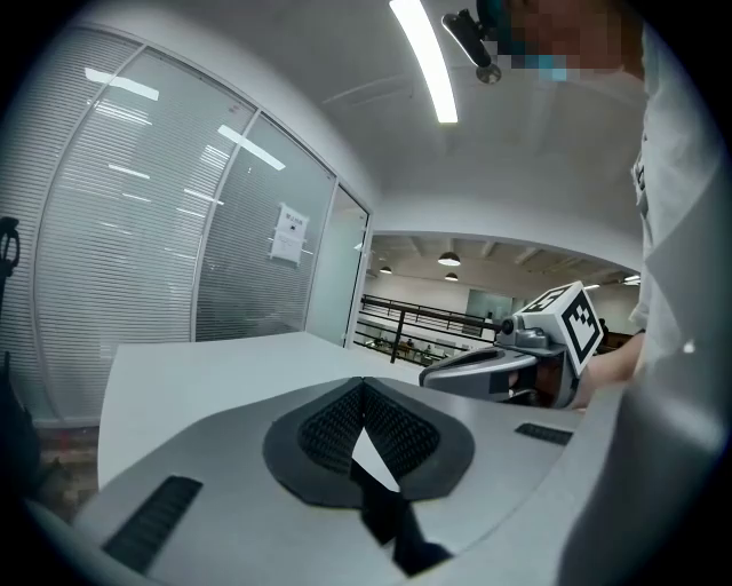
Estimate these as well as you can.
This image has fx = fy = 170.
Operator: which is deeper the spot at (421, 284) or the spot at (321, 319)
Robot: spot at (421, 284)
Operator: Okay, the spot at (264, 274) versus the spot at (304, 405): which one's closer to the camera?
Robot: spot at (304, 405)
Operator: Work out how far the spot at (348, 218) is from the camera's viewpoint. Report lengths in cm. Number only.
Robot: 211
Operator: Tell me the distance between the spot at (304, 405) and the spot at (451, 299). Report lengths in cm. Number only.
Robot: 554
